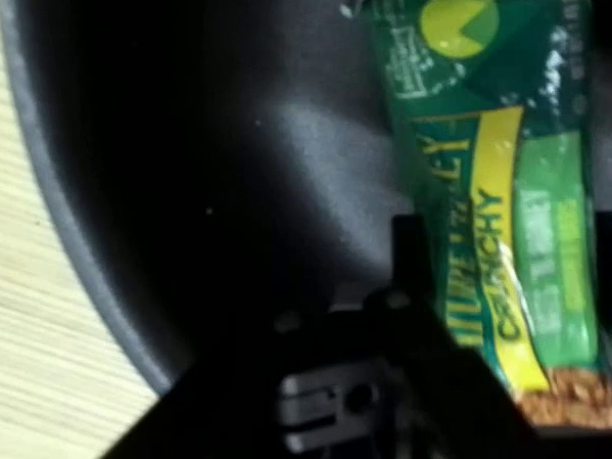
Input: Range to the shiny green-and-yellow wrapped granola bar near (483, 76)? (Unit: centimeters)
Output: About 13.1cm from the camera.
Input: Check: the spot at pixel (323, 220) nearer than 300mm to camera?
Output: Yes.
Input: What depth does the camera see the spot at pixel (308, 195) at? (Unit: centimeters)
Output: About 18.7cm from the camera.
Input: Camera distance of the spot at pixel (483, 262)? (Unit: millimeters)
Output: It's about 144mm away.
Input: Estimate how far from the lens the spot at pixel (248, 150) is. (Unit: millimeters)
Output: It's roughly 177mm from the lens.
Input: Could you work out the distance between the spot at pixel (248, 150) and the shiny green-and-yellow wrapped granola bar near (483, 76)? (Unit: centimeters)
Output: It's about 6.5cm.
